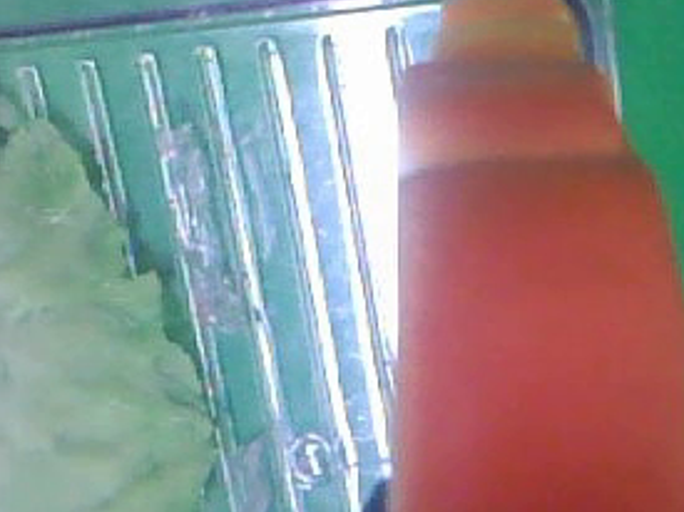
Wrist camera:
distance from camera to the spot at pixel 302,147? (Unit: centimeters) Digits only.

21.6

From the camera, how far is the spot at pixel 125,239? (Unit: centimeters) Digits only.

22.9

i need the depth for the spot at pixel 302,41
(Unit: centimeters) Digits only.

21.1

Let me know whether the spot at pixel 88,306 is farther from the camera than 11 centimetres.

yes

